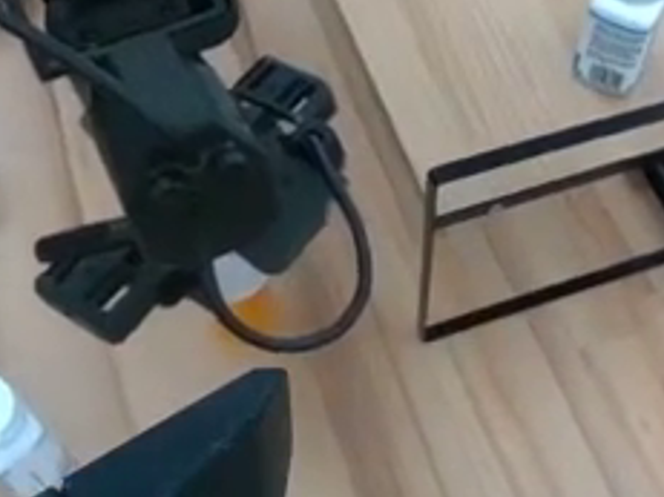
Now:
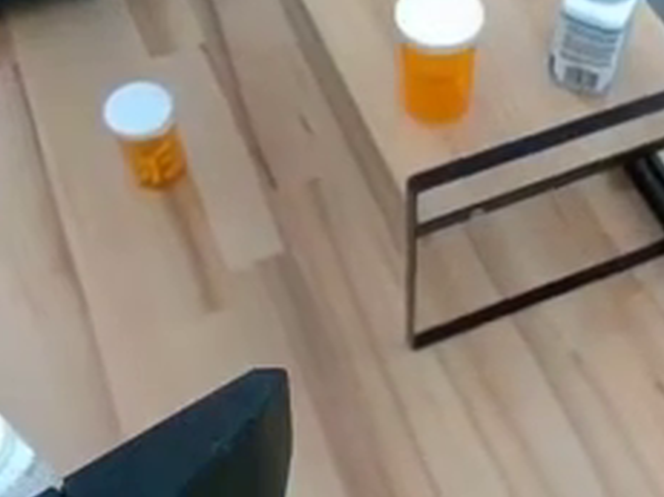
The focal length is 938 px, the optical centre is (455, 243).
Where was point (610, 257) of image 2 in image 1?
[625, 258]
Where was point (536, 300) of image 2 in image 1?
[548, 298]
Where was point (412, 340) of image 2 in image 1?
[423, 332]
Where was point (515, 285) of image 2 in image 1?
[529, 282]
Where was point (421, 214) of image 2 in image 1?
[439, 206]
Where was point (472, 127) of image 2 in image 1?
[494, 122]
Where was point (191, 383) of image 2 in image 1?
[201, 364]
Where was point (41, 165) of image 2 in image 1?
[61, 140]
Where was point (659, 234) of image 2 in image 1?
out of view
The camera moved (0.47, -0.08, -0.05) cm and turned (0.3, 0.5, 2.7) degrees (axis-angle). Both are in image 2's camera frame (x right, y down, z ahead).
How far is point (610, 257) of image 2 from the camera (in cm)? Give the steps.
Match in image 1: (625, 258)
Lens distortion: small
Corrected for the turn = (625, 258) rotated by (-0.3, -0.5, -2.7) degrees = (617, 255)
Disparity in x = 617 - 610 = 7 px, too small to triangulate
Depth ≈ 65.3 cm
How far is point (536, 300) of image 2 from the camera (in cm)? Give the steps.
Match in image 1: (548, 298)
Lens distortion: small
Corrected for the turn = (548, 298) rotated by (-0.3, -0.5, -2.7) degrees = (542, 299)
Disparity in x = 542 - 536 = 6 px, too small to triangulate
Depth ≈ 63.3 cm
